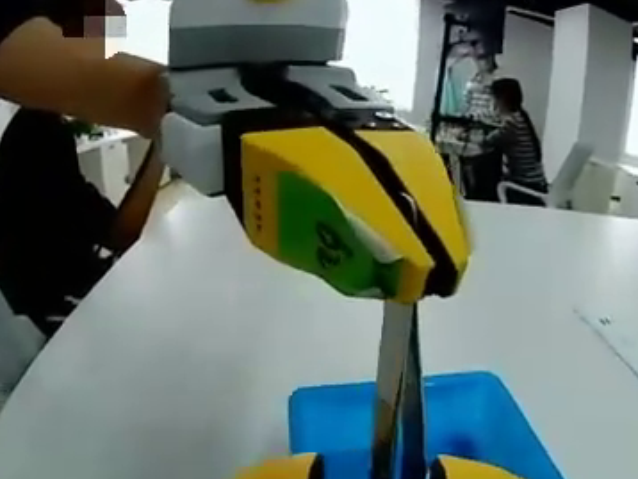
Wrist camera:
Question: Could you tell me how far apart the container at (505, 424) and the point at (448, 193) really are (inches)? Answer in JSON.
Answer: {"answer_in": 6.4}

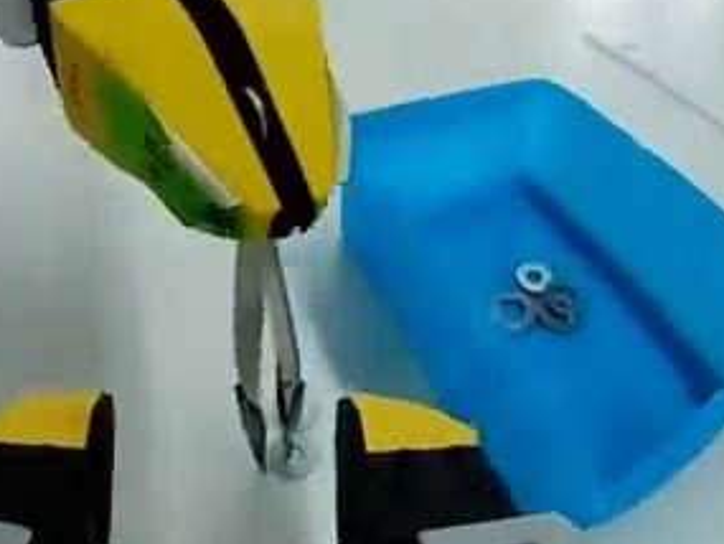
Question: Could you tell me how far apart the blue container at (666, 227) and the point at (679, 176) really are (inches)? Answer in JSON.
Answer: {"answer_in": 0.8}

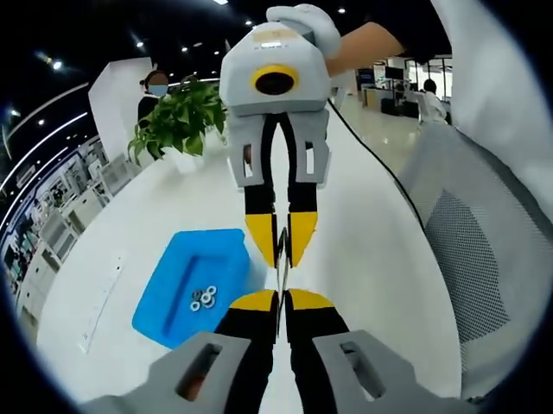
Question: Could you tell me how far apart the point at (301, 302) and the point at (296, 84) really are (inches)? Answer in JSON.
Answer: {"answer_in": 4.9}

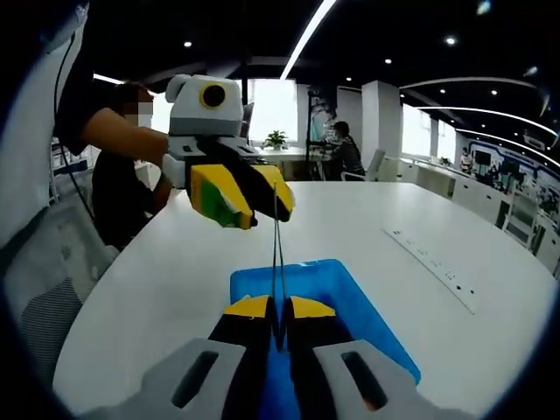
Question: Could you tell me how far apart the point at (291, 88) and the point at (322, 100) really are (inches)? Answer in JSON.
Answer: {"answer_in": 112.0}

